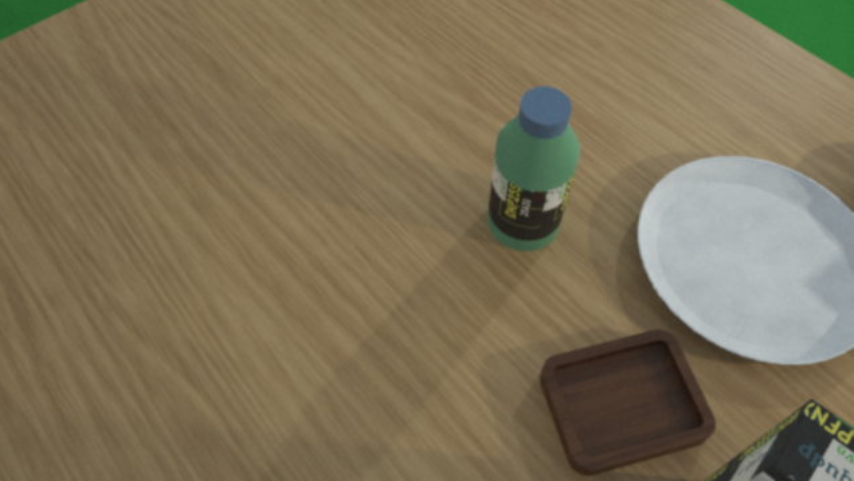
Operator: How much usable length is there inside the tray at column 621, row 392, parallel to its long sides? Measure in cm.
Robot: 8 centimeters
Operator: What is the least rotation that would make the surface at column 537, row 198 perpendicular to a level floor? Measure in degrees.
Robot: 0°
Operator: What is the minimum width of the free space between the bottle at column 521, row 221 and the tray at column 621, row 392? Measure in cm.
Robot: 8 centimeters
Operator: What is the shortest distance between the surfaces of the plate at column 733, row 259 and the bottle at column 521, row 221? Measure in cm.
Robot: 5 centimeters
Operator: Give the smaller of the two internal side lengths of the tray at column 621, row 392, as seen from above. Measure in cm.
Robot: 6 centimeters
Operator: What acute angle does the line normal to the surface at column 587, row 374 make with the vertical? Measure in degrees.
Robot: 0°
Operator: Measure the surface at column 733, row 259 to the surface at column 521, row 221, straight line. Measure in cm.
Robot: 15 centimeters
